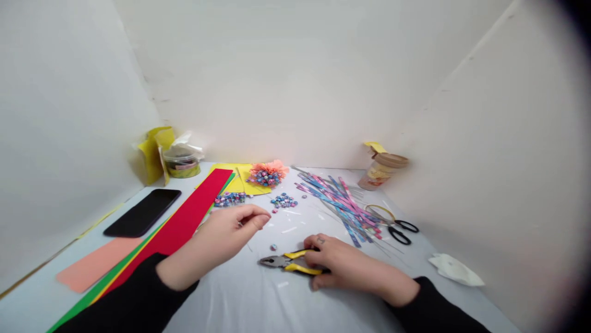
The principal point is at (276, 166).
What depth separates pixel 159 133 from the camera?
0.414m

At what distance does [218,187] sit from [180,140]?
25.1cm

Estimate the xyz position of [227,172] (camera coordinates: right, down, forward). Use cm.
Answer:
(-17.6, 2.7, 52.2)

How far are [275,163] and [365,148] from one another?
355 mm

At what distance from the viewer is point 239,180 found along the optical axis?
49.8cm

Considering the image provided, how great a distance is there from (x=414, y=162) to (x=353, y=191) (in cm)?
25.4

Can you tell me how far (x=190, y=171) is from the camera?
1.574 feet

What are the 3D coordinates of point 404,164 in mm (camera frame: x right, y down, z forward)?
(391, -7, 445)

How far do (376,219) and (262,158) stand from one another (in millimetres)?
509

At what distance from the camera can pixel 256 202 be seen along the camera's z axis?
1.373 ft

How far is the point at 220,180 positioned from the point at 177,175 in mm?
144

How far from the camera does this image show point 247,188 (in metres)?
0.467

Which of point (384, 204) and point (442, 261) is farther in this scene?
point (384, 204)

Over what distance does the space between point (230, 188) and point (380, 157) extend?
49.1cm

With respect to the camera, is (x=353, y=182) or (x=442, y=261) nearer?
(x=442, y=261)

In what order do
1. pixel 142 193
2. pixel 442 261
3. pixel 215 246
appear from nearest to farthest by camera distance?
pixel 215 246 < pixel 442 261 < pixel 142 193

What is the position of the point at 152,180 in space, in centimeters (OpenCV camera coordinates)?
(-37.2, 5.3, 43.4)

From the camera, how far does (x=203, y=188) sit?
42.9cm

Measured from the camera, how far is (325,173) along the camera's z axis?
0.611 metres

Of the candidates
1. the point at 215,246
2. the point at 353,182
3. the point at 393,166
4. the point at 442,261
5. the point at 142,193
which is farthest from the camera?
the point at 353,182

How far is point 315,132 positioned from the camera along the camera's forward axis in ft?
3.320

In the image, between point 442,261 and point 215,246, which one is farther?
point 442,261

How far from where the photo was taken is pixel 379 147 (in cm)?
51.2
